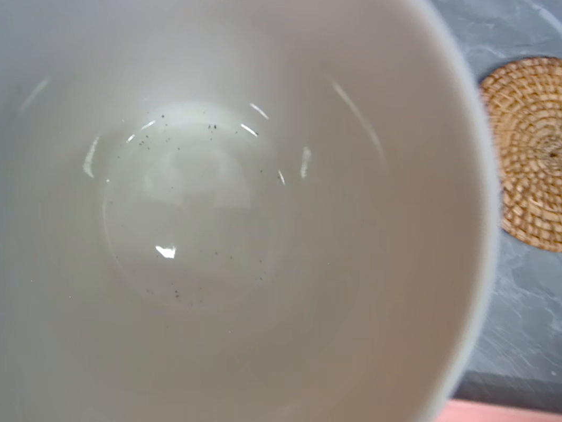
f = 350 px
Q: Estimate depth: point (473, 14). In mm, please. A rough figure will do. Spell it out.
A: Two hundred fifty-two millimetres
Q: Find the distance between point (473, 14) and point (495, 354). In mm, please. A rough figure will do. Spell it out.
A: One hundred ninety millimetres
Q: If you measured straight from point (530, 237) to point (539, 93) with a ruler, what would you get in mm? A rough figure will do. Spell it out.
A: Eighty millimetres
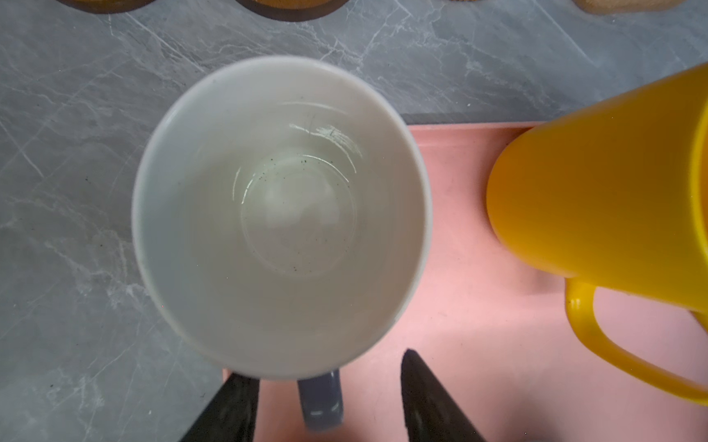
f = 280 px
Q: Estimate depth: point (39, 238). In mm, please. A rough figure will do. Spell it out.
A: One hundred forty-five millimetres
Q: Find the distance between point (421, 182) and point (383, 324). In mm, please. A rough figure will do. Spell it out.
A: Forty millimetres
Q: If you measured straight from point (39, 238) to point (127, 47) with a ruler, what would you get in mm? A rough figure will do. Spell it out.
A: One hundred sixteen millimetres
